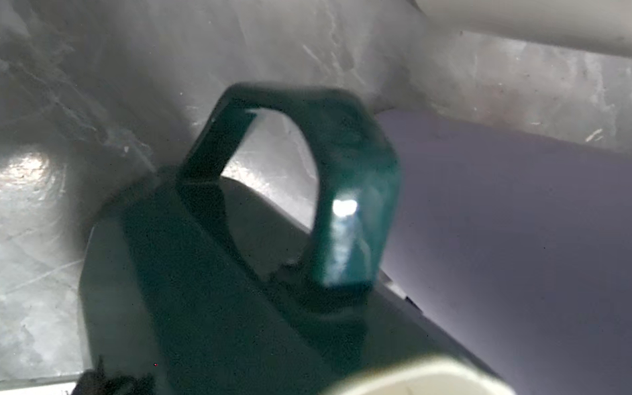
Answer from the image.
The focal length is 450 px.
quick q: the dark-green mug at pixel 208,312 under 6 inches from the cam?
Yes.
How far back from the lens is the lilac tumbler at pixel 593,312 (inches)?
Around 5.3 inches.
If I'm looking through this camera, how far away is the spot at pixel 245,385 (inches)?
3.0 inches or so.
